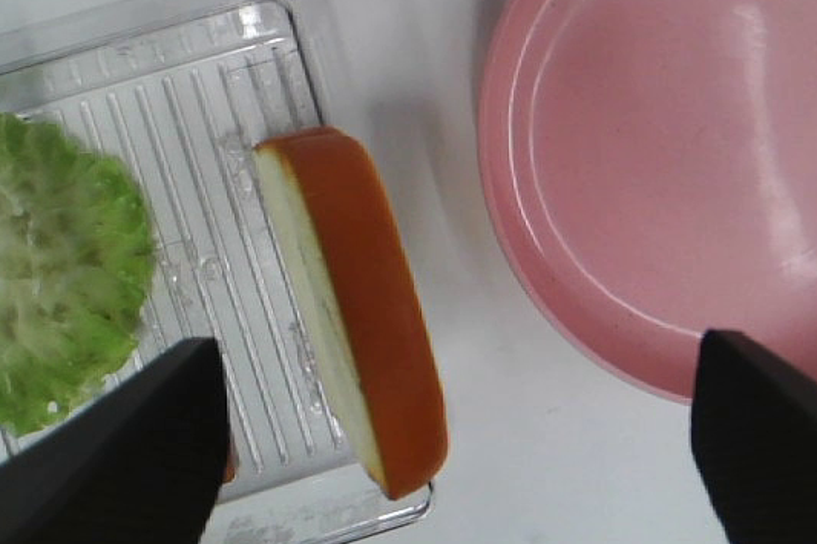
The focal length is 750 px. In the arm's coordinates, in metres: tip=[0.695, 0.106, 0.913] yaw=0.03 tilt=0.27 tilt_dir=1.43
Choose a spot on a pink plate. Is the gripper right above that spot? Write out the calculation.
Pink plate: pixel (716, 95)
Where the gripper would land: (425, 221)
Offset right in the picture ≈ 0.116 m
Offset up in the picture ≈ 0.054 m
Picture right, in the arm's axes = (cos(yaw), sin(yaw)) = (cos(0.03), sin(0.03)) = (1.000, 0.030)
Picture up, in the arm's axes = (-sin(yaw), cos(yaw)) = (-0.030, 1.000)
Move = offset right · picture right + offset up · picture up = 0.116 · (1.000, 0.030) + 0.054 · (-0.030, 1.000) = (0.114, 0.057) m
Goal = tip + move = (0.695, 0.106) + (0.114, 0.057) = (0.809, 0.163) m
Length of the move = √(0.114² + 0.057²) = 0.127 m
Lined up (within 0.02 m)? 0.127 ≥ 0.02, so no
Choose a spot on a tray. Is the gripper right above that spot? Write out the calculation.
Tray: pixel (172, 80)
Where the gripper would land: (425, 221)
Offset right in the picture ≈ -0.099 m
Offset up in the picture ≈ 0.054 m
Picture right, in the arm's axes = (cos(yaw), sin(yaw)) = (cos(0.03), sin(0.03)) = (1.000, 0.030)
Picture up, in the arm's axes = (-sin(yaw), cos(yaw)) = (-0.030, 1.000)
Move = offset right · picture right + offset up · picture up = -0.099 · (1.000, 0.030) + 0.054 · (-0.030, 1.000) = (-0.101, 0.051) m
Goal = tip + move = (0.695, 0.106) + (-0.101, 0.051) = (0.594, 0.157) m
Length of the move = √((-0.101)² + 0.051²) = 0.113 m
Lined up (within 0.02 m)? 0.113 ≥ 0.02, so no
